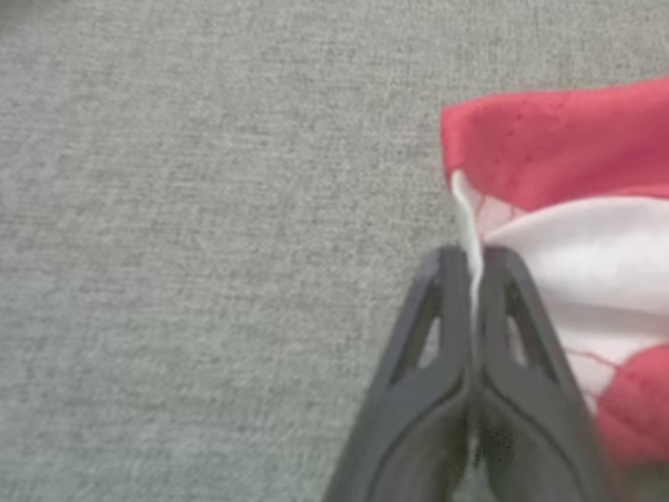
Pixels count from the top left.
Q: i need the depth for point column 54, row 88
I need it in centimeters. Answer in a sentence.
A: The distance between the camera and point column 54, row 88 comes out to 15.6 centimeters.
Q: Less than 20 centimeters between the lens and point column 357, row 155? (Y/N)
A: Y
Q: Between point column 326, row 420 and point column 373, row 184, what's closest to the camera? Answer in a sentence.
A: In the depth comparison of point column 326, row 420 and point column 373, row 184, the closer one is point column 326, row 420.
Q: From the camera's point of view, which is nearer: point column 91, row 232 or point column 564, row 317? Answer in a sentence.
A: Of the two, point column 91, row 232 and point column 564, row 317, the one nearest the camera is point column 564, row 317.
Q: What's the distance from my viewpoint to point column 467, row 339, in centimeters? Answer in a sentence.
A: The depth of point column 467, row 339 is 8.2 centimeters.
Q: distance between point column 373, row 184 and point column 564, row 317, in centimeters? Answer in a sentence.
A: Going straight from point column 373, row 184 to point column 564, row 317 covers 4.7 centimeters.
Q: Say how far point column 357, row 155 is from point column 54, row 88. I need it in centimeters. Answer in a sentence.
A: Going straight from point column 357, row 155 to point column 54, row 88 covers 6.2 centimeters.
